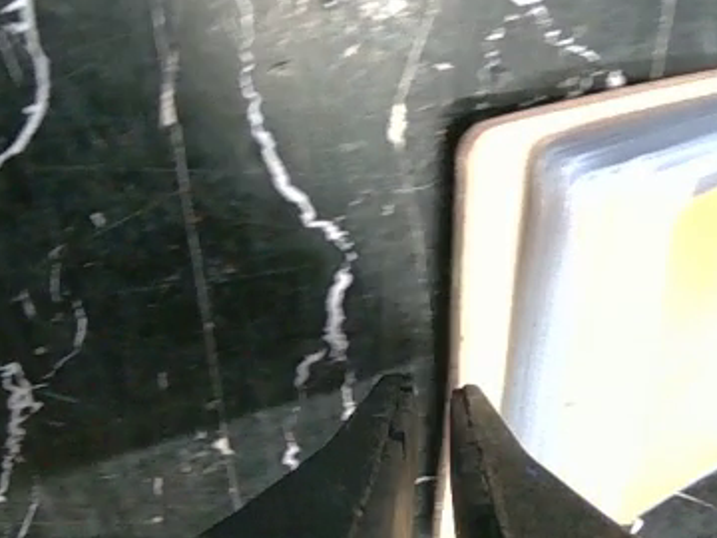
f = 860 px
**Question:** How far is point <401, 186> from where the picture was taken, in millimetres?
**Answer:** The camera is 135mm from point <401, 186>.

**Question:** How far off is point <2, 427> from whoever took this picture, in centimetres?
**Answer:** Maybe 13.1cm.

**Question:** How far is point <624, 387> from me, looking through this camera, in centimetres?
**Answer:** That's 15.9cm.

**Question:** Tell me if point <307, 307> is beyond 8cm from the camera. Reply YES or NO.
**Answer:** YES

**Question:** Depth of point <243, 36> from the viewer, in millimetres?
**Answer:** Around 113mm.

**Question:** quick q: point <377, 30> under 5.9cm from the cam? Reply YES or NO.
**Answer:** NO

